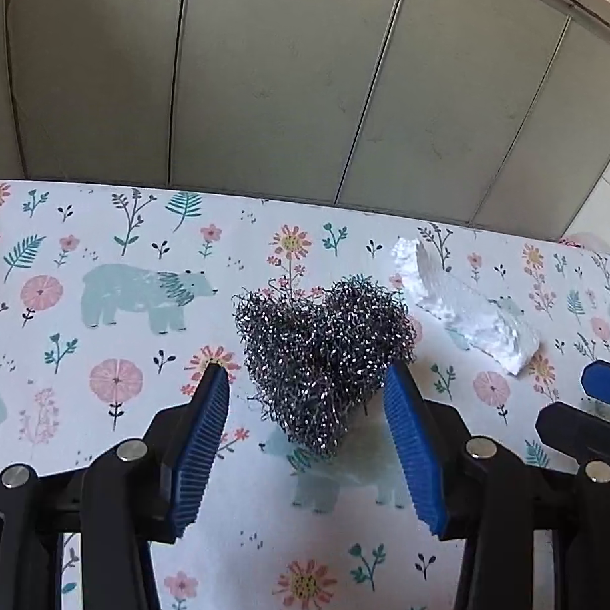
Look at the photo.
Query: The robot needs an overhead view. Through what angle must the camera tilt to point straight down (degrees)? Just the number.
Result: 40
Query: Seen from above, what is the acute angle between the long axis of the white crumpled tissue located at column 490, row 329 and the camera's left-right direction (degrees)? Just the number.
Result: 37
